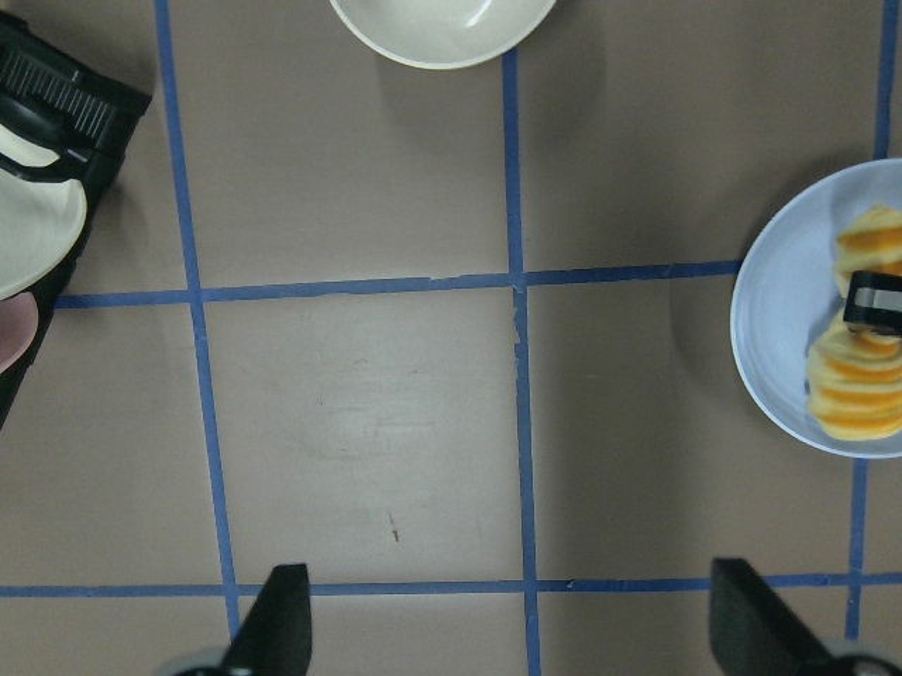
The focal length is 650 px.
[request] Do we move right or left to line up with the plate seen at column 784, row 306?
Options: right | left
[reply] right
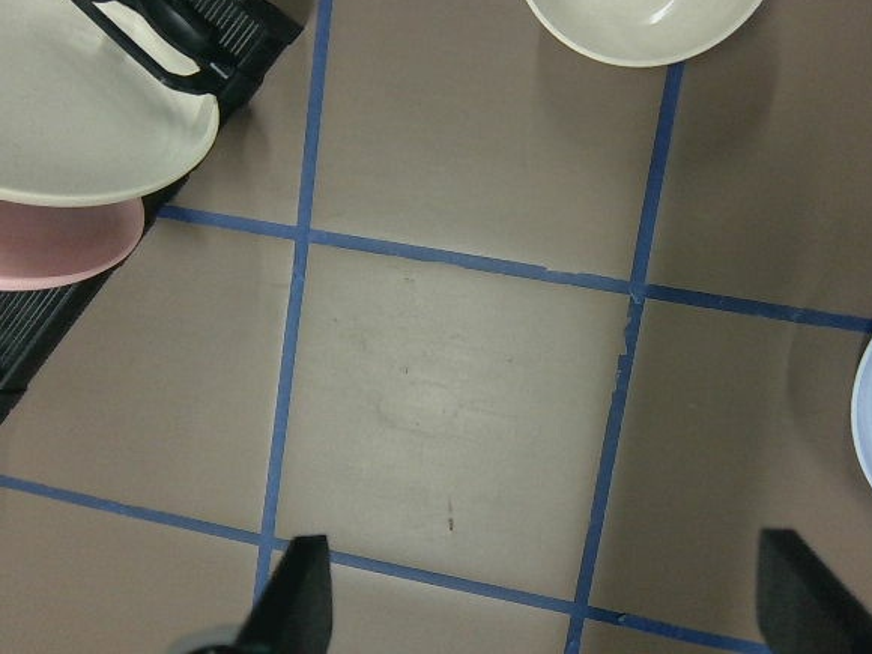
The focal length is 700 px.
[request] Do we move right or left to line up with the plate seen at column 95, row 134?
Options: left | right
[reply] left
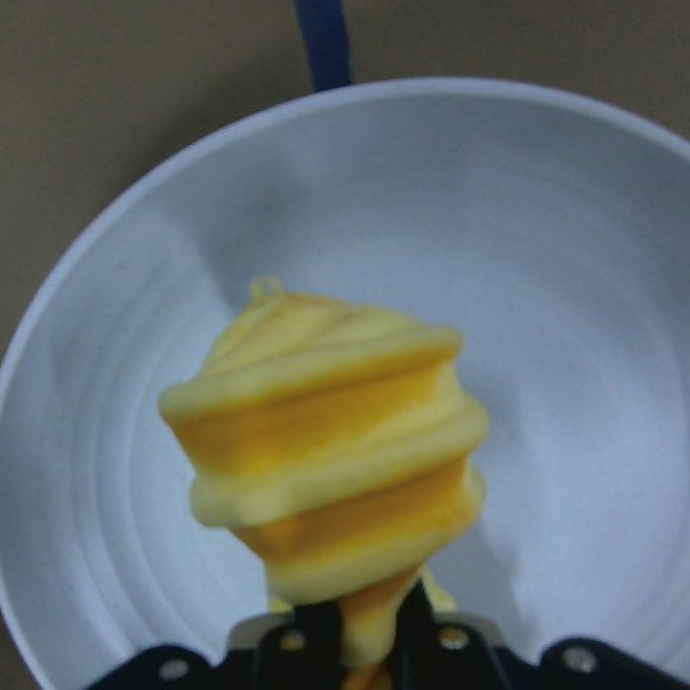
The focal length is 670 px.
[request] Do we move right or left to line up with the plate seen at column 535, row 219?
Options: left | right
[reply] right
